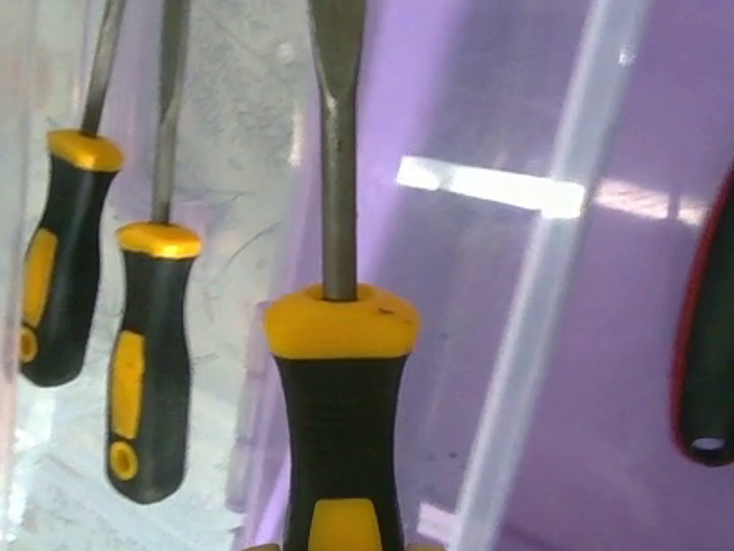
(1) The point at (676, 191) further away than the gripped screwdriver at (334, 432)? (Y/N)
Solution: Y.
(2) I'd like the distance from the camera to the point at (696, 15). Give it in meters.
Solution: 0.16 meters.
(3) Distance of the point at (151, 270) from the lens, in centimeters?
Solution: 14 centimeters.
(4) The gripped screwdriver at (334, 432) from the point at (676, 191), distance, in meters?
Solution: 0.12 meters.
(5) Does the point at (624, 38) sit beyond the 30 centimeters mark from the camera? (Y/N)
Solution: N.
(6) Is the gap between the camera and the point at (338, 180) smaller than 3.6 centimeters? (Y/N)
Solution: N.
